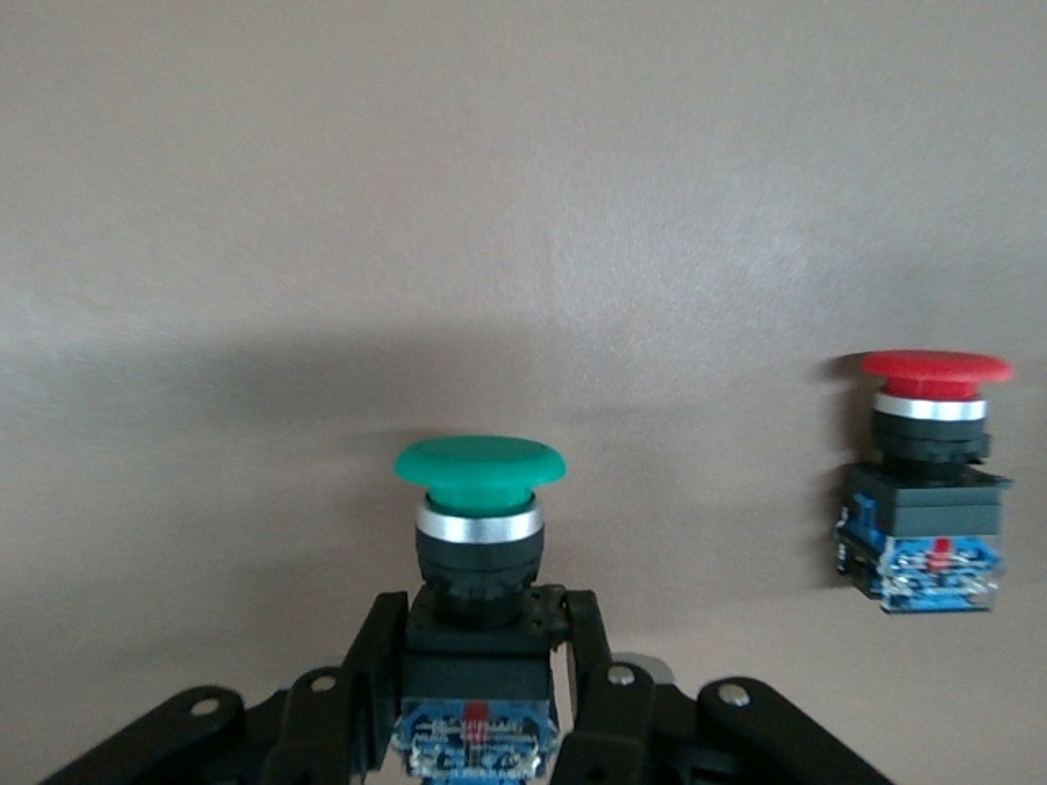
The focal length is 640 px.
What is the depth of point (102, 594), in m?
0.203
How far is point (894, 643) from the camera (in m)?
0.217
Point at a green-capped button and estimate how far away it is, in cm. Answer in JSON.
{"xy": [475, 475], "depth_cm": 13.4}
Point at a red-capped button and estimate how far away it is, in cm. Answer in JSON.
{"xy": [918, 375], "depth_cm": 17.9}
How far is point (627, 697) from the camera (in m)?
0.110
